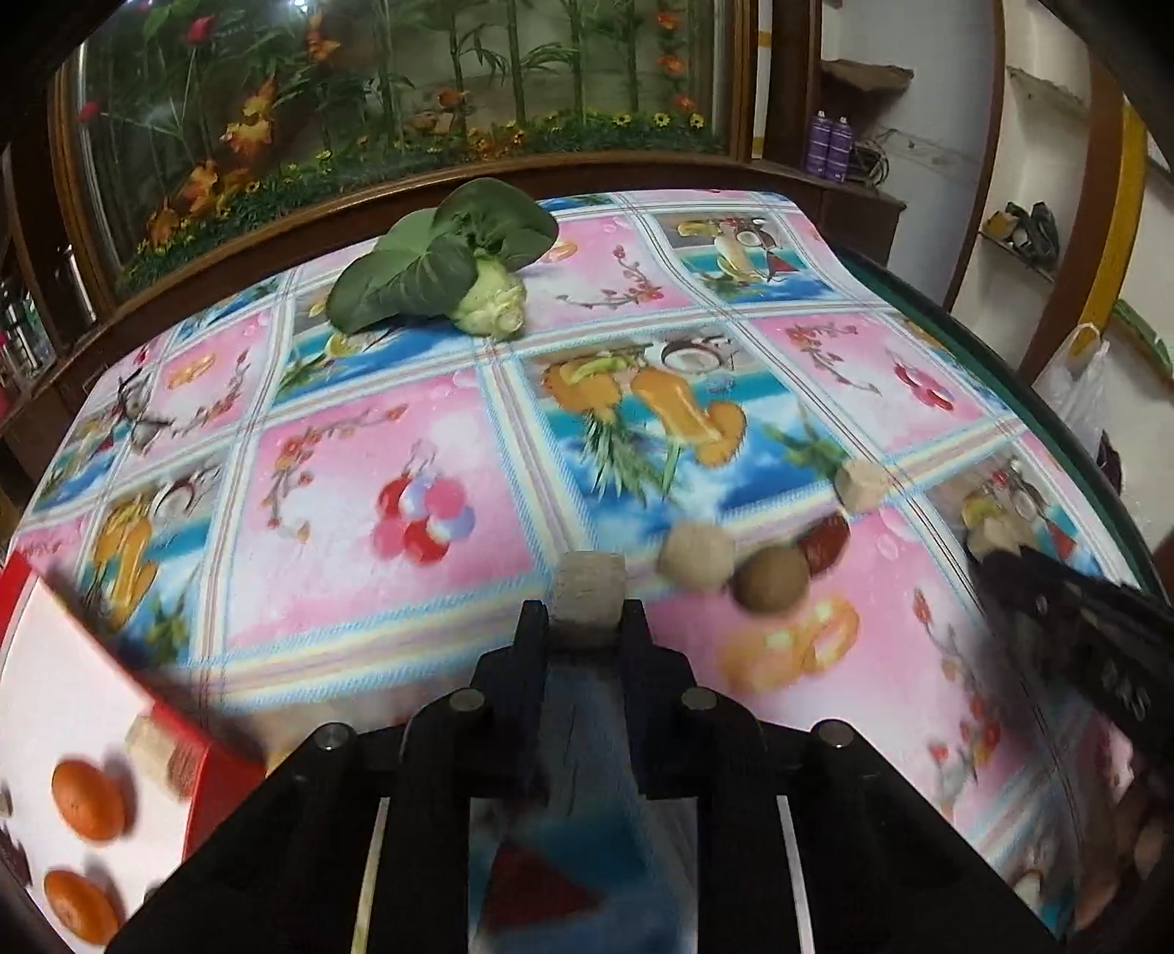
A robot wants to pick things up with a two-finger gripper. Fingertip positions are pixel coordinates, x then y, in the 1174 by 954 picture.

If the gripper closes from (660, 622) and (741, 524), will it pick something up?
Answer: Yes

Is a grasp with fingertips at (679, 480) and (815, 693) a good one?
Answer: Yes

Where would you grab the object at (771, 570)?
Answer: [[704, 633], [752, 531]]

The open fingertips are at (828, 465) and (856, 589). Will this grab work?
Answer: No

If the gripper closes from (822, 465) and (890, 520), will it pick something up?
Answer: Yes

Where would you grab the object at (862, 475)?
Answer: [[814, 462], [898, 521]]

